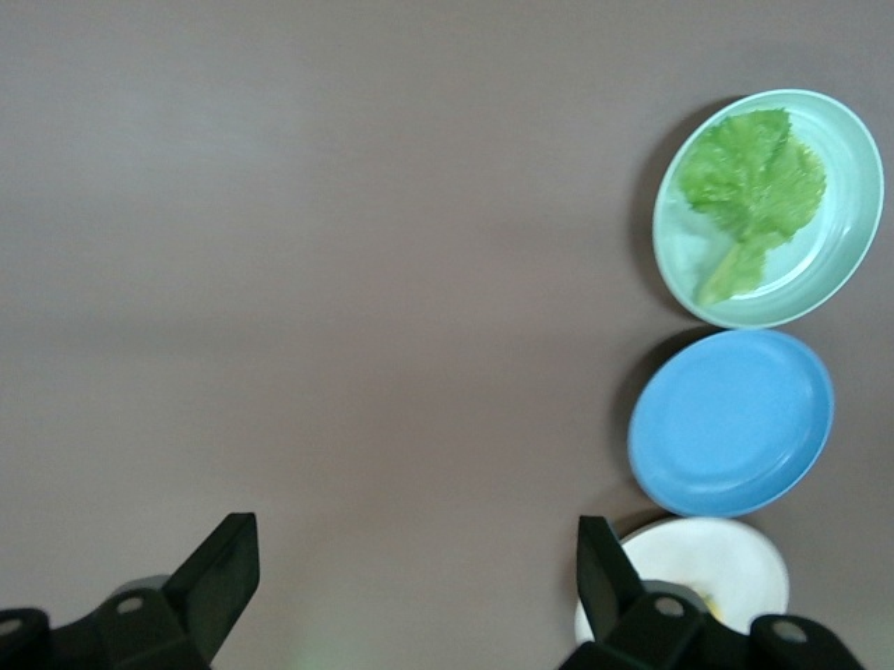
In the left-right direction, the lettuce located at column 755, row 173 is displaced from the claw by 10.5 in to the right.
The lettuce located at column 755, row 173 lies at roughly 17.8 in from the camera.
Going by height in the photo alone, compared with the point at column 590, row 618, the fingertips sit higher.
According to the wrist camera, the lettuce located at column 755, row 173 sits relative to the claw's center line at 7.0 in up.
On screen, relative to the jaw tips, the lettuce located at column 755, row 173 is higher.
